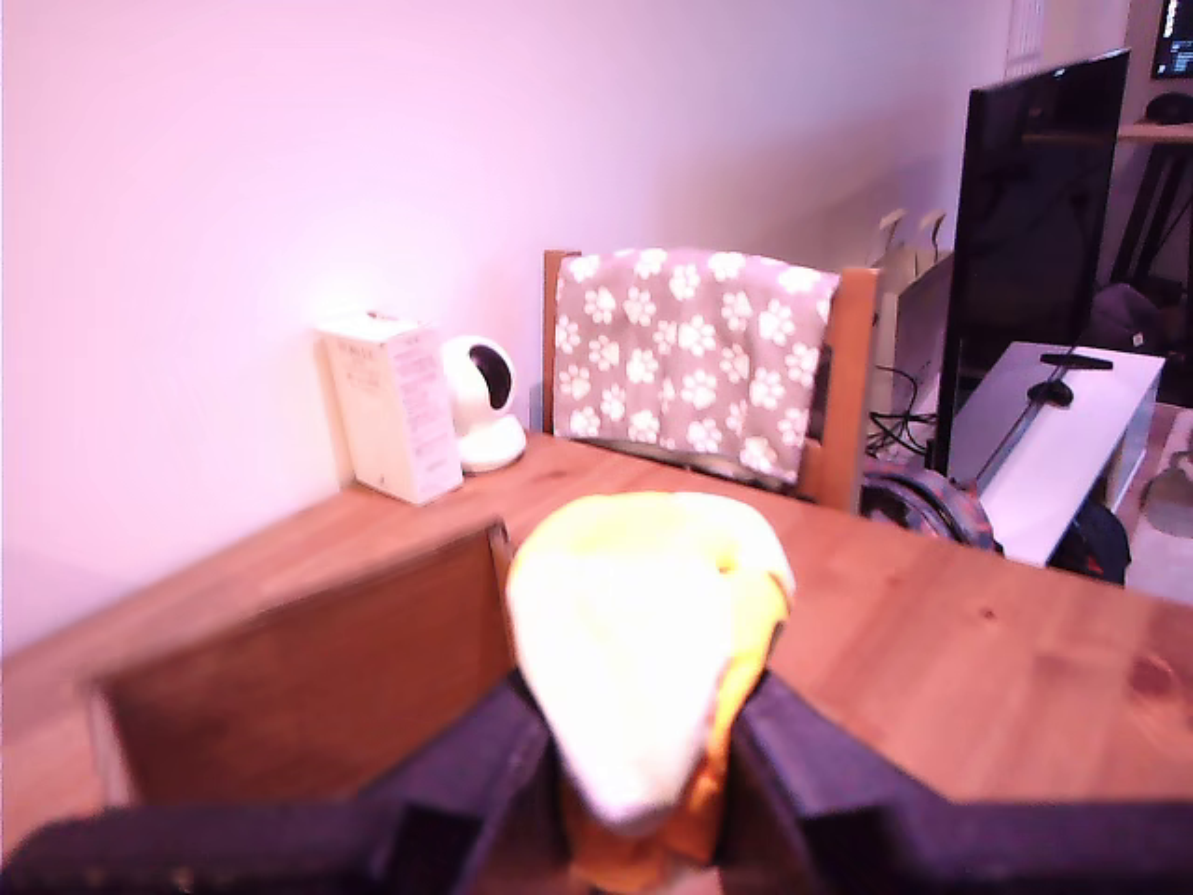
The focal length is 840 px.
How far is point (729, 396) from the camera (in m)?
0.717
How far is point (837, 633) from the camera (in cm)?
52.0
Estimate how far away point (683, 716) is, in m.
0.090
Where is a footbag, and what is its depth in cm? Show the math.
Position in the image: (644, 644)
Edges: (543, 712), (770, 649)
Apparent span = sqrt((770 - 543)^2 + (712 - 649)^2) = 236 px
True span: about 2.8 cm
Distance from the camera = focal length * true span / apparent span = 840 * 2.8 / 236 = 10.0 cm
